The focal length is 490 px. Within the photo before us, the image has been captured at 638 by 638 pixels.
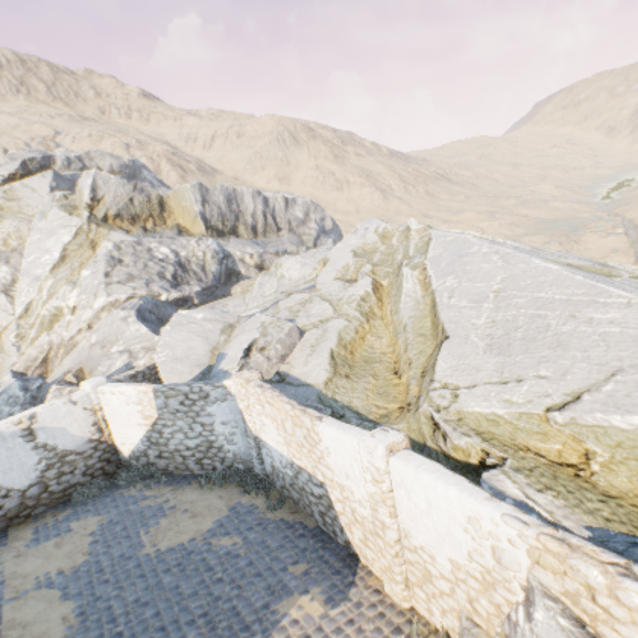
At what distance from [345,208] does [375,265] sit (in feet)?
168

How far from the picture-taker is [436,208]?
6946 centimetres

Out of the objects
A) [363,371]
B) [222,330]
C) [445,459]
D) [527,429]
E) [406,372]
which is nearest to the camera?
[527,429]

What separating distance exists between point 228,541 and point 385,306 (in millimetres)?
9193

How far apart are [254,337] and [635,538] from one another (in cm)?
1190

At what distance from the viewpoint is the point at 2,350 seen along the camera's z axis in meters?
33.7

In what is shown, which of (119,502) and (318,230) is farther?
(318,230)

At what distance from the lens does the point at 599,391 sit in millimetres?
8087

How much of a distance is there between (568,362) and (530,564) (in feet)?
15.9

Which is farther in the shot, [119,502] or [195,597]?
[119,502]

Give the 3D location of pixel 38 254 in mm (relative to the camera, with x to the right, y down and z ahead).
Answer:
(-17906, -3981, 34013)

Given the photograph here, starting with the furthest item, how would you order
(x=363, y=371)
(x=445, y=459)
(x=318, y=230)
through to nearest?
(x=318, y=230) → (x=363, y=371) → (x=445, y=459)

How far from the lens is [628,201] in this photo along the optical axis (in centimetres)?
6979

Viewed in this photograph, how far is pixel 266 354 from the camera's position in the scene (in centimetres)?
1582

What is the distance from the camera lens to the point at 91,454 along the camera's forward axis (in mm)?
16040

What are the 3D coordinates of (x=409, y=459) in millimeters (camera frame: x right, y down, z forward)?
(1465, 2261, 7503)

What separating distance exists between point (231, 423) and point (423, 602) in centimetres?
799

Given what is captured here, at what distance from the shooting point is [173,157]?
7557 cm

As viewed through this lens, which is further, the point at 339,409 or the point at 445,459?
the point at 339,409

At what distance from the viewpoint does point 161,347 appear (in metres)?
18.5

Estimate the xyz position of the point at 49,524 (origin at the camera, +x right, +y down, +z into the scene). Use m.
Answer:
(-7.56, 5.90, 14.20)

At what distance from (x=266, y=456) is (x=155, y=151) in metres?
71.3

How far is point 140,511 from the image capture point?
13860 mm
